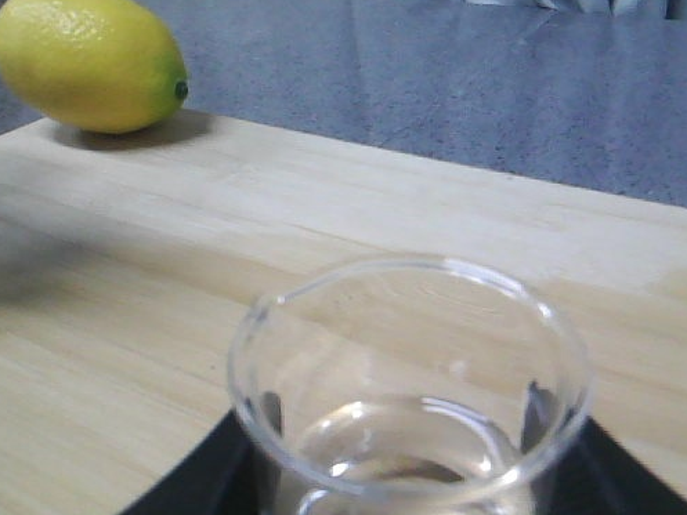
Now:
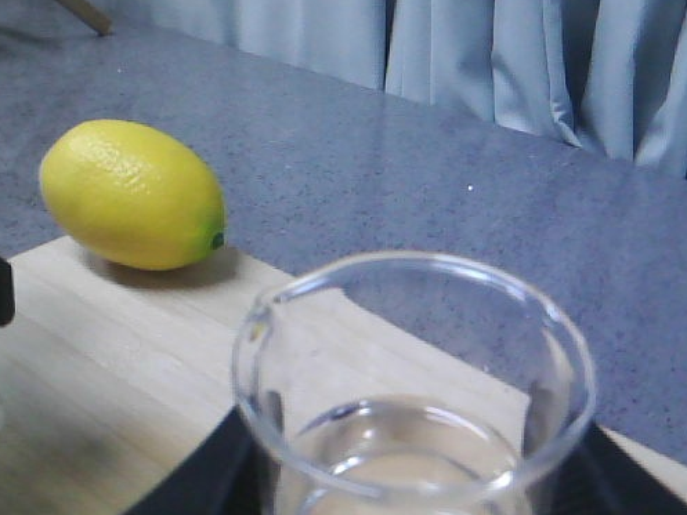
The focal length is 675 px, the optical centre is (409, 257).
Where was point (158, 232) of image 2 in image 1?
[116, 78]
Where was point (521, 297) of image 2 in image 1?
moved
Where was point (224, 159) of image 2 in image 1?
[190, 61]
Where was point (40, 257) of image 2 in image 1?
[7, 140]
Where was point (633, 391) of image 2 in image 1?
[630, 178]
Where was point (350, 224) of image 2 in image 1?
[325, 93]
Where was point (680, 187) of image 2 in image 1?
[661, 25]
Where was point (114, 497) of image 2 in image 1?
[100, 297]
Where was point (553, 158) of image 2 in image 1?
[528, 21]
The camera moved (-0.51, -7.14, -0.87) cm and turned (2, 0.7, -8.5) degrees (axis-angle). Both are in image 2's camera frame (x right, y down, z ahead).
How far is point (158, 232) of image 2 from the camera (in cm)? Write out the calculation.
In image 1: (116, 78)
Lens distortion: small
With the camera's turn undone = (116, 78) rotated by (-2, -0.7, 8.5) degrees = (137, 60)
Parallax in y = 60 - 232 = -172 px
Pixels from centre = 60 - 257 = -197 px
Depth = (focal length * move down - pixels from centre * move ahead) / parallax = (675 * (-7.14) - (-197) * (-0.87)) / (-172) = (-4819.5 - 171.39) / (-172) = -4990.89 / (-172) = 29.0 cm
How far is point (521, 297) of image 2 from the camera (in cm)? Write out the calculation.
In image 1: it moved, so can't triangulate
Depth ~ 11.0 cm
